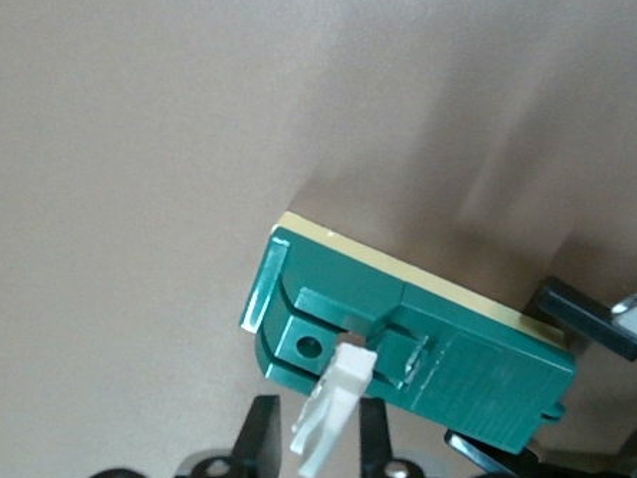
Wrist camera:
Query: For this image, determine the depth of the spot at (227, 375).
Result: around 0.252m
Query: Give the depth of the raised white lever @ (329, 411) relative to the camera.
Result: around 0.155m
